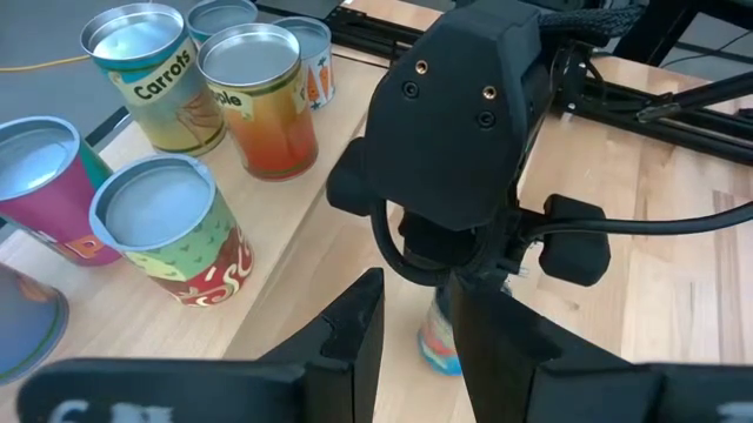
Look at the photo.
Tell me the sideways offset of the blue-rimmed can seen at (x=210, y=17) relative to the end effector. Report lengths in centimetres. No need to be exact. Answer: left by 17 centimetres
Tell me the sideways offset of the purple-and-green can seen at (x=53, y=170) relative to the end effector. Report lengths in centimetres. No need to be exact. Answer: left by 20 centimetres
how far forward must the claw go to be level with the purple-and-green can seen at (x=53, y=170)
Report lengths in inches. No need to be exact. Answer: roughly 5 inches
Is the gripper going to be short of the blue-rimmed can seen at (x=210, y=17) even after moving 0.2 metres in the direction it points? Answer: yes
